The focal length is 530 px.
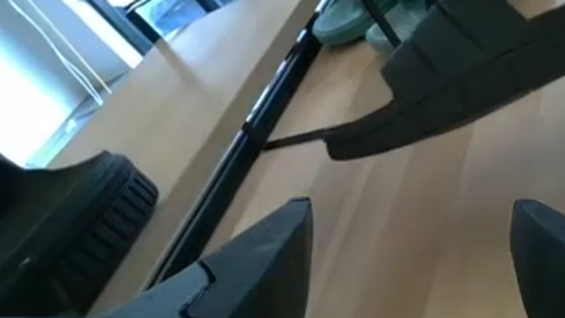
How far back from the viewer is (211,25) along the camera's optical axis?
397 mm

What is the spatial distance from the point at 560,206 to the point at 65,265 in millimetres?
236

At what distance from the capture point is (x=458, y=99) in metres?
0.231

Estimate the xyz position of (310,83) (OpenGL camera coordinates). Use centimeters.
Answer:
(3.3, 8.4, -58.4)

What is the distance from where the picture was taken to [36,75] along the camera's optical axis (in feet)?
14.082

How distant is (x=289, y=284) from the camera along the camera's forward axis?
7.4 centimetres

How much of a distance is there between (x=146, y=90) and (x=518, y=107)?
0.842 ft

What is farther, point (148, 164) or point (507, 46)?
point (148, 164)

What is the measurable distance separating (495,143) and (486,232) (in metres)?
0.073

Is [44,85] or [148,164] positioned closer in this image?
[148,164]

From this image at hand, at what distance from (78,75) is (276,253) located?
184.84 inches

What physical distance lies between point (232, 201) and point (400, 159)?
184 millimetres

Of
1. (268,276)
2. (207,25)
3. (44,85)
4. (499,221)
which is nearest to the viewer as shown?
(268,276)

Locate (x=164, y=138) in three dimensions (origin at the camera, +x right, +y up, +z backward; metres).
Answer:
(-0.059, 0.011, -0.282)

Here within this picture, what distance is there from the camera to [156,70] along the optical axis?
402 mm

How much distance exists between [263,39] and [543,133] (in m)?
0.182

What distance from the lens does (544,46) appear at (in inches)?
8.30

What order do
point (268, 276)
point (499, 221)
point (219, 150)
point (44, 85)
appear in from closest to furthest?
point (268, 276), point (219, 150), point (499, 221), point (44, 85)

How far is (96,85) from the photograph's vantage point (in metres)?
4.528

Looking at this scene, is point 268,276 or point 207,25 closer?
point 268,276

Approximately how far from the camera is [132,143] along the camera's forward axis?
0.310 metres

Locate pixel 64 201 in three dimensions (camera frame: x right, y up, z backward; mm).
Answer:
(-73, -14, -192)

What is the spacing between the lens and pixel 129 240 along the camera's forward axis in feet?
0.649
